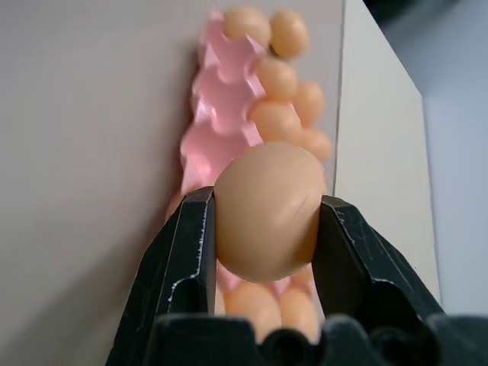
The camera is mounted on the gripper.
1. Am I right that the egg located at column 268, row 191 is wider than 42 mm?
no
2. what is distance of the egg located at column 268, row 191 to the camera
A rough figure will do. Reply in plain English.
Measured from the camera, the egg located at column 268, row 191 is 85 mm away.
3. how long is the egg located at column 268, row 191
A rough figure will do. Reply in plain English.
Along its longest axis, the egg located at column 268, row 191 measures 44 mm.
